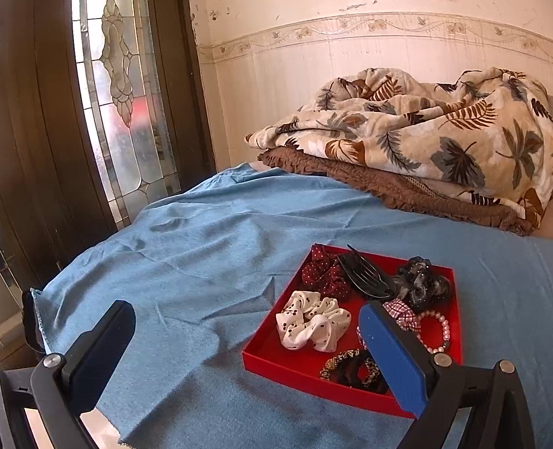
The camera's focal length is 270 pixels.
the spot at (x=113, y=121) vs the spot at (x=201, y=240), which is further away

The spot at (x=113, y=121).

Estimate how far from the lens the spot at (x=322, y=46) is. Answer in cm.

84.2 centimetres.

How far away does the spot at (x=242, y=390) sit from the point where this was shot? Answer in cm.

22.7 centimetres.

Give the depth of the spot at (x=262, y=223) relative to the camera. Answer in cm.

55.3 centimetres.

Checking: how far is the spot at (x=322, y=46) from the spot at (x=242, y=390)? Answer in cm.

106.9 centimetres.

So how far away from us is the spot at (x=172, y=294) in this picture? Answer in cm.

37.5 centimetres.

